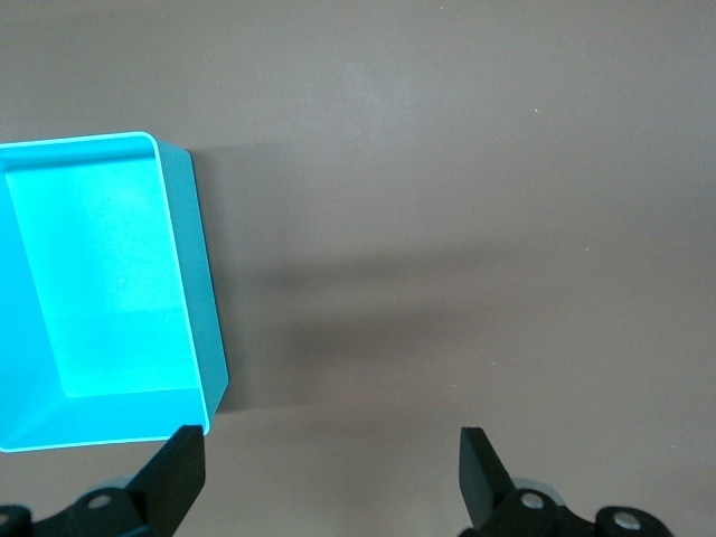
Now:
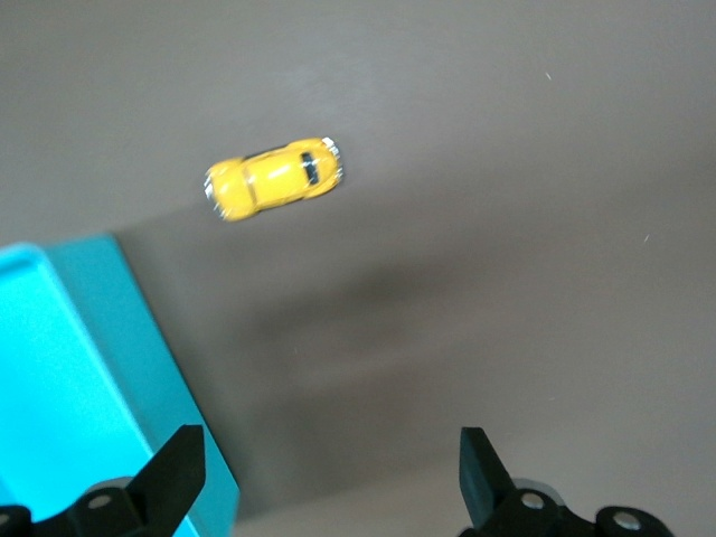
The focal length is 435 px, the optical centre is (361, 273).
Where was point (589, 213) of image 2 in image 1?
[547, 219]
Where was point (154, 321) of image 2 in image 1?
[202, 227]
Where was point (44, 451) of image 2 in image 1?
[86, 313]
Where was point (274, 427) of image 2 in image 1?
[271, 336]
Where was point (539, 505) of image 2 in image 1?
on the gripper
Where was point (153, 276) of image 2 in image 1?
[211, 192]
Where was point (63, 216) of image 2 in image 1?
[157, 130]
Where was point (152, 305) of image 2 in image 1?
[204, 214]
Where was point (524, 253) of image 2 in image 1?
[493, 239]
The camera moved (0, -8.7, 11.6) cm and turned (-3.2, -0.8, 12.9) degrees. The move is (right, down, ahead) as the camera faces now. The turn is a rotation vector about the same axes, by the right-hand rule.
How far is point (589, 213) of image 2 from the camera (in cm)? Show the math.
In image 1: (547, 219)
Lens distortion: small
Corrected for the turn = (547, 219) rotated by (3.2, 0.8, -12.9) degrees = (536, 152)
Parallax in y = 152 - 213 = -61 px
Pixels from centre = 152 - 273 = -121 px
Depth = (focal length * move down - pixels from centre * move ahead) / parallax = (435 * (-8.7) - (-121) * 11.6) / (-61) = (-3784.5 - (-1403.6)) / (-61) = -2380.9 / (-61) = 39.0 cm
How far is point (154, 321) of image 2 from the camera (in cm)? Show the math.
In image 1: (202, 227)
Lens distortion: small
Corrected for the turn = (202, 227) rotated by (3.2, 0.8, -12.9) degrees = (199, 239)
Parallax in y = 239 - 321 = -82 px
Pixels from centre = 239 - 273 = -34 px
Depth = (focal length * move down - pixels from centre * move ahead) / parallax = (435 * (-8.7) - (-34) * 11.6) / (-82) = (-3784.5 - (-394.4)) / (-82) = -3390.1 / (-82) = 41.3 cm
